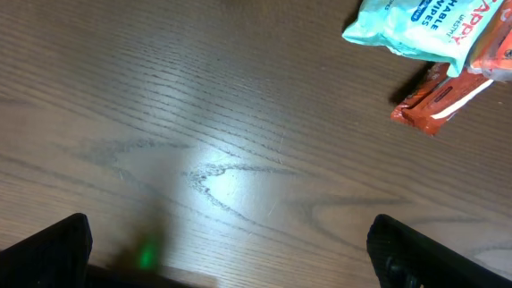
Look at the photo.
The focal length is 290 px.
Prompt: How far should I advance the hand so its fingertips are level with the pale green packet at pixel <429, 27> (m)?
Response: around 0.123 meters

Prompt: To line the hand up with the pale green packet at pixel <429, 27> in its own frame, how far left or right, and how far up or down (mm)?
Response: right: 129 millimeters, up: 49 millimeters

